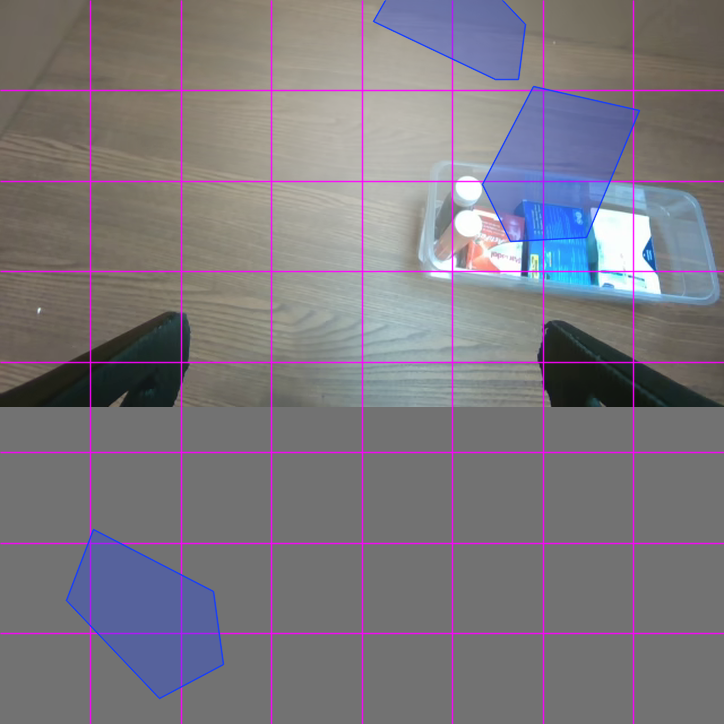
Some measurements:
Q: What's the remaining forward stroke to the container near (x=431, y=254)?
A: ~25.5 cm.
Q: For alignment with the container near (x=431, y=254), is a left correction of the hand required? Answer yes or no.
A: No.
